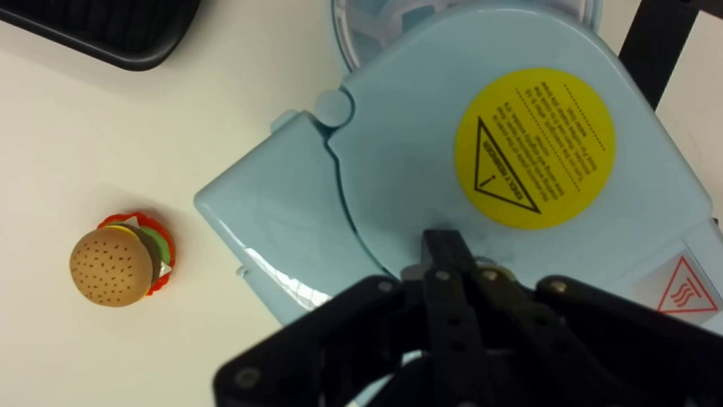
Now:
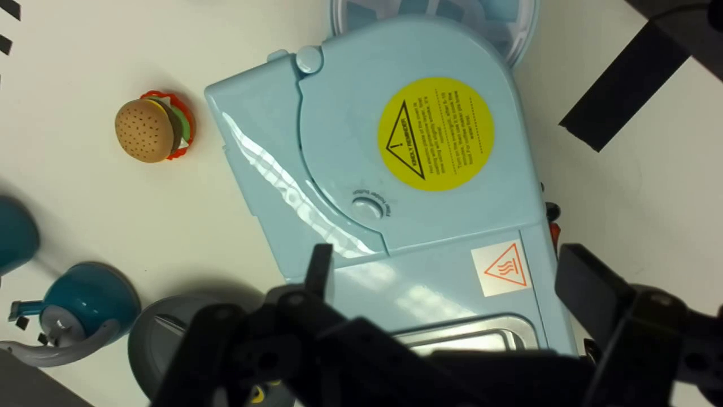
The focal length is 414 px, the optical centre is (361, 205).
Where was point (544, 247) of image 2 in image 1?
[720, 247]
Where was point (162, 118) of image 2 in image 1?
[133, 244]
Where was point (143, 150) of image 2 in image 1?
[115, 291]
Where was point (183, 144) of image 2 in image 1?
[164, 270]
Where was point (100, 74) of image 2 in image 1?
[43, 216]
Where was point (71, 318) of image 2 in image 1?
out of view
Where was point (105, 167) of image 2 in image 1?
[66, 327]
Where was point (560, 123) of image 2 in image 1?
hidden
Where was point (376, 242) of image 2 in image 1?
hidden
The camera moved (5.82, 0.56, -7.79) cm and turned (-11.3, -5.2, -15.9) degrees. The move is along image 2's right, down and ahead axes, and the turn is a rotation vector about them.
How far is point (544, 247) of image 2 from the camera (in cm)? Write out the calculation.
Same point in image 1: (720, 247)
Lens distortion: small
With the camera's turn undone = (720, 247) rotated by (11.3, 5.2, 15.9) degrees = (764, 274)
Disparity in x = 764 - 544 = 220 px
Pixels from centre = 764 - 361 = 403 px
Depth = (focal length × move right - pixels from centre × move ahead) / disparity = (414 × 5.82 - 403 × (-7.79)) / 220 = (2409.48 - (-3139.37)) / 220 = 5548.85 / 220 = 25.2 cm
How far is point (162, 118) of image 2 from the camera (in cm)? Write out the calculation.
Same point in image 1: (133, 244)
Lens distortion: small
With the camera's turn undone = (133, 244) rotated by (11.3, 5.2, 15.9) degrees = (186, 106)
Disparity in x = 186 - 162 = 24 px
Pixels from centre = 186 - 361 = -175 px
Depth = (focal length × move right - pixels from centre × move ahead) / disparity = (414 × 5.82 - (-175) × (-7.79)) / 24 = (2409.48 - 1363.25) / 24 = 1046.23 / 24 = 43.6 cm
